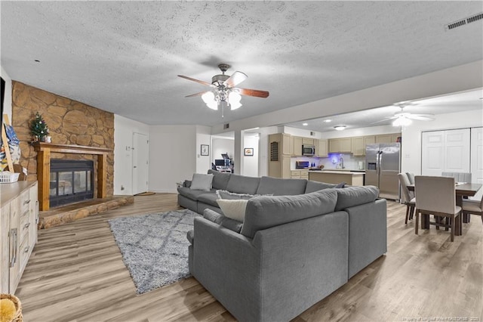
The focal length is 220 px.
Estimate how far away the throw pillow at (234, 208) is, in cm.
181.3
